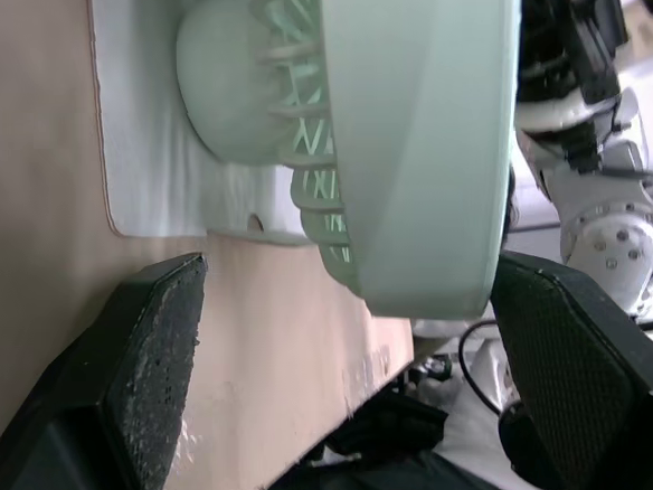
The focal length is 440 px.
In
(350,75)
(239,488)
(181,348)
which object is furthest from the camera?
(239,488)

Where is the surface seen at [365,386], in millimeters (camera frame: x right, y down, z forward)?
(23, 86, 268)

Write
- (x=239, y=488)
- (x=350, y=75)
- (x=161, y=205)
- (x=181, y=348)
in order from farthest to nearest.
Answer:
(x=239, y=488), (x=161, y=205), (x=181, y=348), (x=350, y=75)

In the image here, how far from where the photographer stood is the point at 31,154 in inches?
3.11

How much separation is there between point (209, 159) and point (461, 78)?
0.083m

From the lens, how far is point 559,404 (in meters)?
0.070

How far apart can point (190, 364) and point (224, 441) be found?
56 mm

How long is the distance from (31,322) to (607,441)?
0.093 m

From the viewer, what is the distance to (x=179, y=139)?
0.114m

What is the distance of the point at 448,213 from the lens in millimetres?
67

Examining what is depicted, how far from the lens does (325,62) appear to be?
0.206ft

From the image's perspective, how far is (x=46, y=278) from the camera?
8.0 centimetres

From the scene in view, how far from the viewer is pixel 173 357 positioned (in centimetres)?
7.8

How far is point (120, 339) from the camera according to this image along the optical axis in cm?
6.3

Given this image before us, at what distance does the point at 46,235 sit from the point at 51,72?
0.032m

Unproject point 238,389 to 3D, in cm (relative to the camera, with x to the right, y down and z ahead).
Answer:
(-3.0, 4.9, 14.8)

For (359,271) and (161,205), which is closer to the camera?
(359,271)

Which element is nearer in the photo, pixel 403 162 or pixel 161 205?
pixel 403 162

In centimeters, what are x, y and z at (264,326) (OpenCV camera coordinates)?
(-2.3, 3.0, 16.6)

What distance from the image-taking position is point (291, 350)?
18.8 centimetres

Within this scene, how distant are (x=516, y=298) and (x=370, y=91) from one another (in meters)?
0.046

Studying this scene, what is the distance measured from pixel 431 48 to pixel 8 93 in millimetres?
72

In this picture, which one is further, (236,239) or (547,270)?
(236,239)
